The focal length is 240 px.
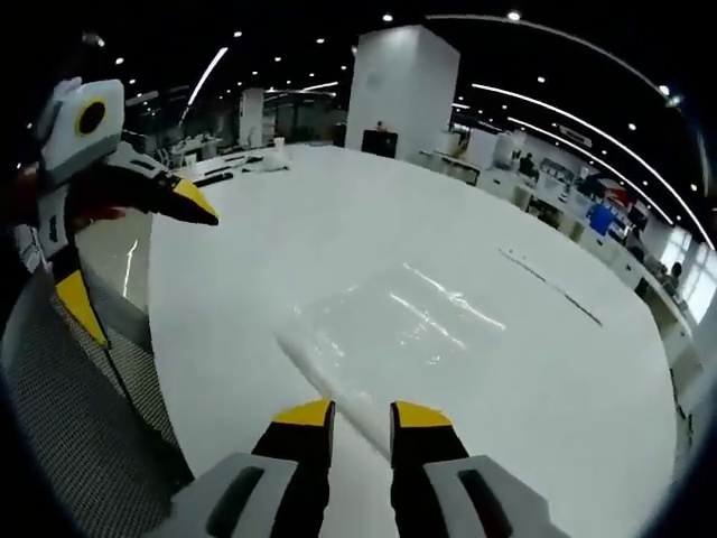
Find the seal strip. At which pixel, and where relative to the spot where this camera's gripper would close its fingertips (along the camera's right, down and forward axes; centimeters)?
[325, 379], offset (-4.1, 2.6, 6.6)

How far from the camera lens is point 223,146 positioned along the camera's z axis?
14.235ft

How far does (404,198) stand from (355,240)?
0.305 meters

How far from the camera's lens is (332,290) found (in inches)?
11.21

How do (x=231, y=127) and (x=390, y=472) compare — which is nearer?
(x=390, y=472)

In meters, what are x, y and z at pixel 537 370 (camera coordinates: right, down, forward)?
(0.211, 0.100, 0.210)

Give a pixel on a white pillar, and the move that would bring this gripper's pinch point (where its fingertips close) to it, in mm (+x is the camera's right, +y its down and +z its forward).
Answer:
(401,84), offset (451, -2280, 1739)

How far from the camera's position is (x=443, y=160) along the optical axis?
2693 mm

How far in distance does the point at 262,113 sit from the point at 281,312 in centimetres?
633.2

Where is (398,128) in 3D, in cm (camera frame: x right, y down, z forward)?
(43.4, -178.0, 220.8)

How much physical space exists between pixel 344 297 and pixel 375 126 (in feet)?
9.316

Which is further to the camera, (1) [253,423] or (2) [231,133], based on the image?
(2) [231,133]

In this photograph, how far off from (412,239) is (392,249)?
64 mm

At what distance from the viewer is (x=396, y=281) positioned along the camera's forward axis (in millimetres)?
313

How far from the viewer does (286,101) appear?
420.6 centimetres

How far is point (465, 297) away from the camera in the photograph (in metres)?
0.302

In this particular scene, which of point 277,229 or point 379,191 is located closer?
point 277,229

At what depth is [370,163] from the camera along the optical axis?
1030mm

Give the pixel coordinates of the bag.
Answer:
(394, 323)

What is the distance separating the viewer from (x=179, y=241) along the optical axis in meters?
0.341
